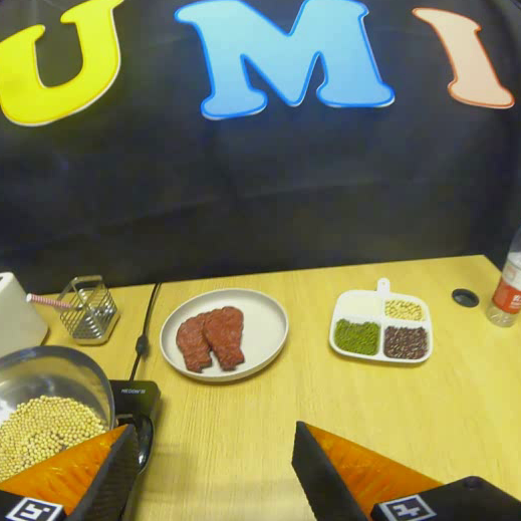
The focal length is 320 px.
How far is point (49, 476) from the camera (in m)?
0.09
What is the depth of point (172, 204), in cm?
59.7
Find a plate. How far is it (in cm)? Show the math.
Pixel: (264, 313)
Edge pixels: (160, 335), (286, 335)
Apparent size = 286 - 160 = 126 px
Physical size: about 20.4 cm
Depth = focal length * physical size / apparent size = 320 * 20.4 / 126 = 51.8 cm
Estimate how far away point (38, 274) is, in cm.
71.2
